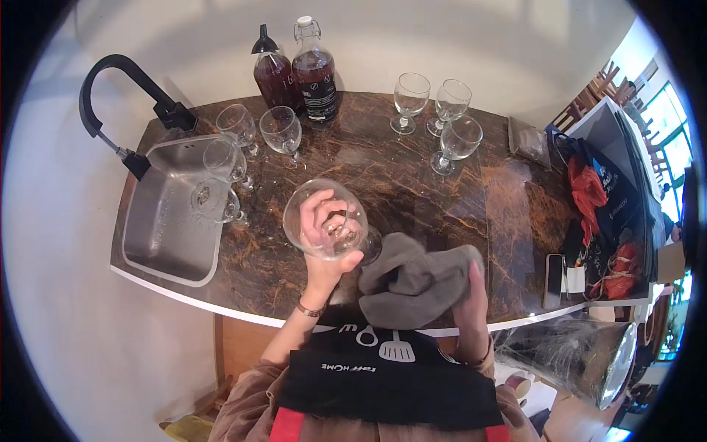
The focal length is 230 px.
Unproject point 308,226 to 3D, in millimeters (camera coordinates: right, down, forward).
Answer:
(-52, 9, 268)

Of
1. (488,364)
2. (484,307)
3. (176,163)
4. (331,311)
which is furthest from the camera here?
(176,163)

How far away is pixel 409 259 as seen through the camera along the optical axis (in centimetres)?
25.5

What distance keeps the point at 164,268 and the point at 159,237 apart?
172mm

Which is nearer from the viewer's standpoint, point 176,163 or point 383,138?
point 383,138

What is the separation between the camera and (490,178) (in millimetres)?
503

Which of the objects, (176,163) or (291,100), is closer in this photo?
(291,100)

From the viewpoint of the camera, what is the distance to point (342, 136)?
53.7 cm

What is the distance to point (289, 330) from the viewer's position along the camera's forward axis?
0.301 metres

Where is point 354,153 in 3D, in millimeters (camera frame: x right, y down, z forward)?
(6, -155, 523)

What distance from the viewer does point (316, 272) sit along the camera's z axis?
0.897ft

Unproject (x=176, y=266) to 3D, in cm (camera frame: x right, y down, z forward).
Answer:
(-55.3, 15.1, 54.8)

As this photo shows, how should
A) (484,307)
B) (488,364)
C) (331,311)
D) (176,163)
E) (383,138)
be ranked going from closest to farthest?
(484,307) → (488,364) → (331,311) → (383,138) → (176,163)

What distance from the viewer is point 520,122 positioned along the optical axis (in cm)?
50.6

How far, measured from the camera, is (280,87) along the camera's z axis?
442 millimetres

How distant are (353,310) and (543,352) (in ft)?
1.815

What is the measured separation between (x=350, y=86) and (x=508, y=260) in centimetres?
62.4

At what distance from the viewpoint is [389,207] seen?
48.9 centimetres

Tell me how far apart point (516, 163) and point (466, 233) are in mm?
289

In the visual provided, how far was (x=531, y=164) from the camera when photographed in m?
0.514

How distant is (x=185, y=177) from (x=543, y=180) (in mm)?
1307

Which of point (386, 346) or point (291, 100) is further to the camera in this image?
point (291, 100)

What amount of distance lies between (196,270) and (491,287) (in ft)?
2.579
